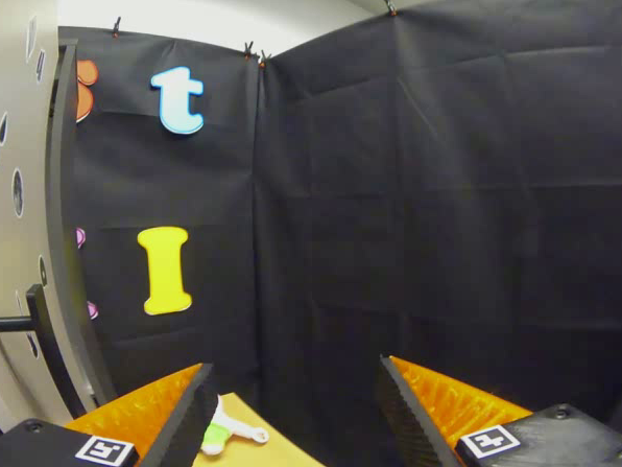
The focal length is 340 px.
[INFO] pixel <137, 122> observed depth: 99.1 cm.
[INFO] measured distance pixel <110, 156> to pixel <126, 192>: 15.2 cm.
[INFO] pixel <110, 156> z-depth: 94.7 cm.
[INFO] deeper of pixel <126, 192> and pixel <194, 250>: Pixel <194, 250>.
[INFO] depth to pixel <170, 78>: 103.7 cm.
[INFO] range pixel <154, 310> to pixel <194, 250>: 28.6 cm.
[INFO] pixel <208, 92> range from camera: 114.1 cm.
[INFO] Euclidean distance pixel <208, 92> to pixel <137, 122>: 30.8 cm.
